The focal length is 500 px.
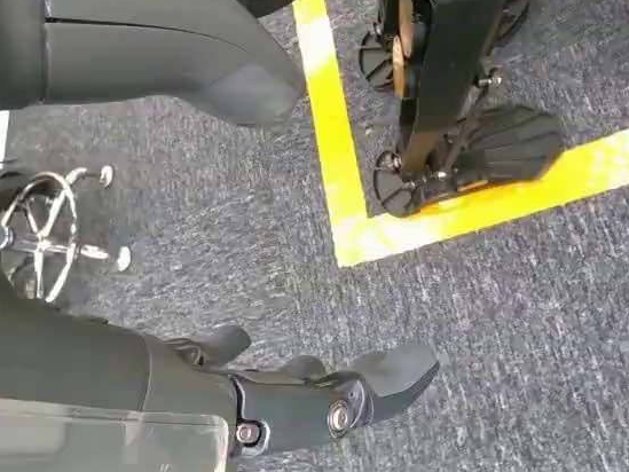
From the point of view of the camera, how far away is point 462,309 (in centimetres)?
62.7

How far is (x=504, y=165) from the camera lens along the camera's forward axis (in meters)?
0.611

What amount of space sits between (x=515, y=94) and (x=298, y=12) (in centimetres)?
42.1

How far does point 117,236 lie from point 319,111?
1.649 feet

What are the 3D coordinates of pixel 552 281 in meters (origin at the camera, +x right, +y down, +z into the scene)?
(0.275, 0.052, 0.578)

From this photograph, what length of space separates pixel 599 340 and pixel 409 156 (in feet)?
0.944

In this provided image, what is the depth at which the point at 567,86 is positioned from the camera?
1.986 ft

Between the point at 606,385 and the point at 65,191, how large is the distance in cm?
105.3

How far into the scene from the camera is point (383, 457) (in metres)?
0.643

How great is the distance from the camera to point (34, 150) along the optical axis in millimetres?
1251

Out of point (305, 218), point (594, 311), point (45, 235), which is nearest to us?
point (594, 311)

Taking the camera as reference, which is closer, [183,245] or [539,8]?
[539,8]

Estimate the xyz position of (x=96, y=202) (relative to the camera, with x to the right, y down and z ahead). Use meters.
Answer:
(-0.475, -0.074, 1.065)

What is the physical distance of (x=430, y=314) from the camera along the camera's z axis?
646mm

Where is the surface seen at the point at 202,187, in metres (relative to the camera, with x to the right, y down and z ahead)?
(-0.207, -0.089, 0.906)

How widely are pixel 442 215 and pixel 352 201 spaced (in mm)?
140

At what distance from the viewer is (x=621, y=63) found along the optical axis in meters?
0.577

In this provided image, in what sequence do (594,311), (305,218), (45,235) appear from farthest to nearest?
(45,235), (305,218), (594,311)

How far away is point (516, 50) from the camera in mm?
646

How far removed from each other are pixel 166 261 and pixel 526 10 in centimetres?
70.5

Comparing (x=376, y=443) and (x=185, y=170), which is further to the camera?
(x=185, y=170)

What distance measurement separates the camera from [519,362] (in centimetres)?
58.1
